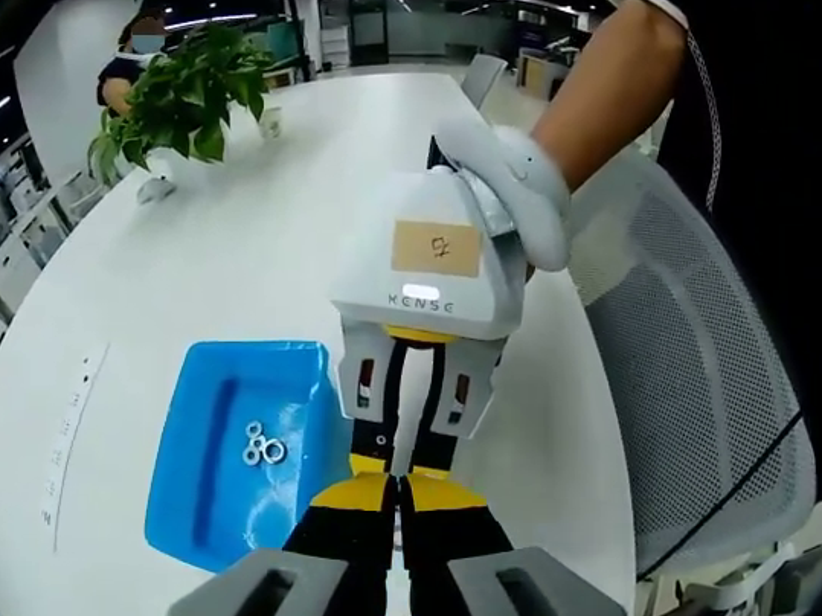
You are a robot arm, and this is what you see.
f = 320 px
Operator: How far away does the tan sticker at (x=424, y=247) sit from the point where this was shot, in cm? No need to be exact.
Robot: Approx. 9 cm
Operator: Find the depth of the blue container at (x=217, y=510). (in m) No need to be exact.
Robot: Approx. 0.19 m
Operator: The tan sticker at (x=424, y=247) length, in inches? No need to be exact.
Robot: Approx. 1 in
